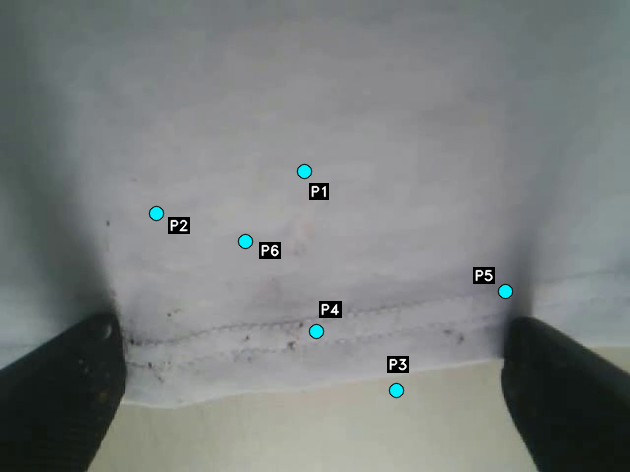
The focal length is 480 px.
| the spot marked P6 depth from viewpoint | 4.3 inches |
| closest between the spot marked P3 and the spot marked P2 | the spot marked P2 |
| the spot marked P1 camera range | 4.0 inches |
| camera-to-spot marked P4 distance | 4.7 inches |
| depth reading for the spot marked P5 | 4.6 inches |
